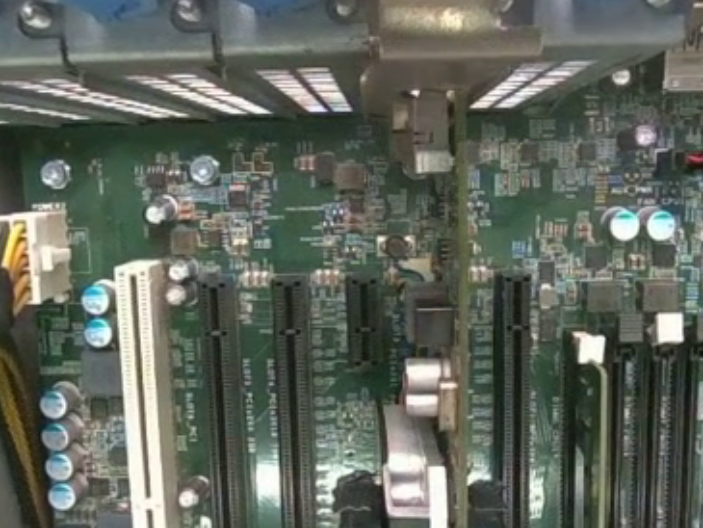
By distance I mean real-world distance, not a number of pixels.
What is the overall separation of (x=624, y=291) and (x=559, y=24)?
0.413ft

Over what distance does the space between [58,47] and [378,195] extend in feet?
0.387

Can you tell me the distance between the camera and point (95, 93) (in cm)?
14.0

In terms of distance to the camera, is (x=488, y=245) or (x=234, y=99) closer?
(x=234, y=99)

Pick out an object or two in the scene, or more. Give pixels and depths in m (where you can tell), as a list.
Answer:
- silver end bracket (428, 26): 0.099 m
- gpu (416, 517)

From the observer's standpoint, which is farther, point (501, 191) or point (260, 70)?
point (501, 191)

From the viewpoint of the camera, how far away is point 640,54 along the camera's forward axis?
0.351ft

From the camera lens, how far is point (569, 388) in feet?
0.689

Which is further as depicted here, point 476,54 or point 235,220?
point 235,220

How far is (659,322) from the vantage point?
191mm

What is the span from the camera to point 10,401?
0.675 feet

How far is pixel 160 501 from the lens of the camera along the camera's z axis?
0.686 ft

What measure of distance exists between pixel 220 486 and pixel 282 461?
0.019 meters

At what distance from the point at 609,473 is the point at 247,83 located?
152mm

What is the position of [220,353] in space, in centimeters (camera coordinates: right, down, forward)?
(-3.6, 2.5, 21.3)

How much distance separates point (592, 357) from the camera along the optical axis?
191mm

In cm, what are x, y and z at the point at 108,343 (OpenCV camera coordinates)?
(-6.7, 2.2, 21.2)

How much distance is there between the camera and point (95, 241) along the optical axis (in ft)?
0.704
